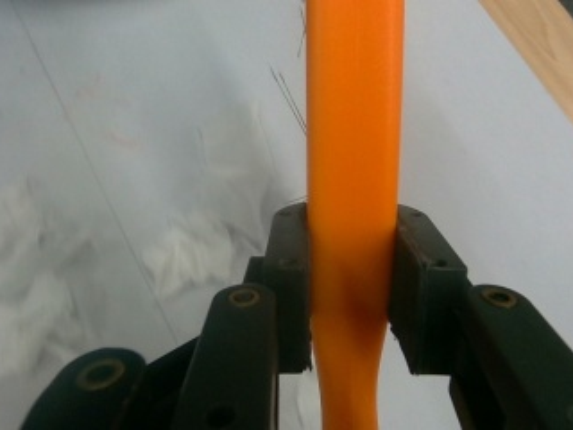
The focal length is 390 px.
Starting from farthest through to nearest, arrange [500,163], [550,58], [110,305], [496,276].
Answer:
[550,58] > [500,163] > [496,276] > [110,305]

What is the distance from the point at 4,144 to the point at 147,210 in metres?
0.086

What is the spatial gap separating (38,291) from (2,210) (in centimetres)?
4.8

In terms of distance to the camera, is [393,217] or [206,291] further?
[206,291]

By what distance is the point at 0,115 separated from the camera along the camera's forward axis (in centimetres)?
22.7

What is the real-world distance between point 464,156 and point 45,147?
0.252 meters

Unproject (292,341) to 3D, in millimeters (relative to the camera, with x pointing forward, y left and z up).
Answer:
(78, -1, -25)

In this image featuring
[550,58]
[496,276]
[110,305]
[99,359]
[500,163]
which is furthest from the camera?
[550,58]

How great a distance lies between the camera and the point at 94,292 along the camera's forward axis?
0.673 ft

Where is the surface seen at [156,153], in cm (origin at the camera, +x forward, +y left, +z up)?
(23.0, 7.4, 3.6)

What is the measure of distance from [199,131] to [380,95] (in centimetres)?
17.0

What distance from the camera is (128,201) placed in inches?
8.69

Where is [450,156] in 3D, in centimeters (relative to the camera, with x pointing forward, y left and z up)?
(24.7, -10.7, 3.8)

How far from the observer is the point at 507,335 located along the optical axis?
5.9 cm

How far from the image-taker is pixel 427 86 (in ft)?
0.855

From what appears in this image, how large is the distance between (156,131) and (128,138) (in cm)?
1.6

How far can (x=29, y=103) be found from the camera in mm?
231

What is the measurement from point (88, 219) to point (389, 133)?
185 mm

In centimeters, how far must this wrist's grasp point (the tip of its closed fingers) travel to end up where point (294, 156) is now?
13.2

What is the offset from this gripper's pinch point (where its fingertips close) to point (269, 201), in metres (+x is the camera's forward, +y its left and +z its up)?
(0.115, 0.026, 0.014)

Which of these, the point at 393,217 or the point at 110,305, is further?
the point at 110,305

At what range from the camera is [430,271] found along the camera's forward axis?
7.3cm

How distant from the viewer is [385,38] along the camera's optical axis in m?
0.080

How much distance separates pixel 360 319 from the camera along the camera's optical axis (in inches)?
3.73

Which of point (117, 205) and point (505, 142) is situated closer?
point (117, 205)

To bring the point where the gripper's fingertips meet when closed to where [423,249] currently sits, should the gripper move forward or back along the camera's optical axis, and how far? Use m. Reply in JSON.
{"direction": "back", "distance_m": 0.032}

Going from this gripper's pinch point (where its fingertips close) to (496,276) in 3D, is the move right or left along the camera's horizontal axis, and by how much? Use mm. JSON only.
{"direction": "right", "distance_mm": 111}
